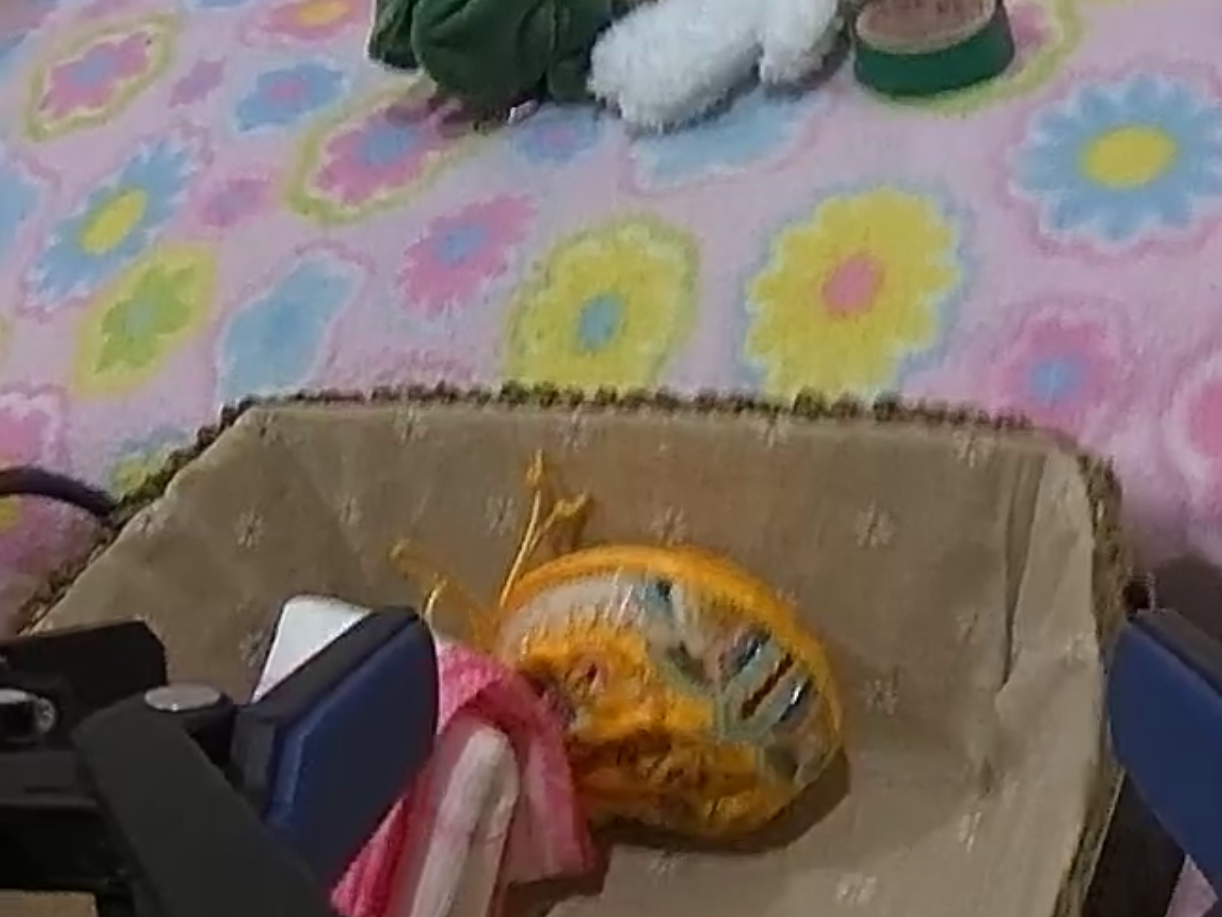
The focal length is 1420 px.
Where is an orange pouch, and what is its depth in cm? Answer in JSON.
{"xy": [686, 701], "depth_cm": 29.0}
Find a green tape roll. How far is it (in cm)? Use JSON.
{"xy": [938, 38], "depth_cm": 40.9}
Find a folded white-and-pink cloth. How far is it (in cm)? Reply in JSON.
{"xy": [460, 818], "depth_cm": 27.0}
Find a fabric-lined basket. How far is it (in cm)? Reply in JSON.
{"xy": [1013, 499], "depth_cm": 30.2}
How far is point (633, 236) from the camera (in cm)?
37.3
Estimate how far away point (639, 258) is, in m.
0.367
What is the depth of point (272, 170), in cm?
44.9
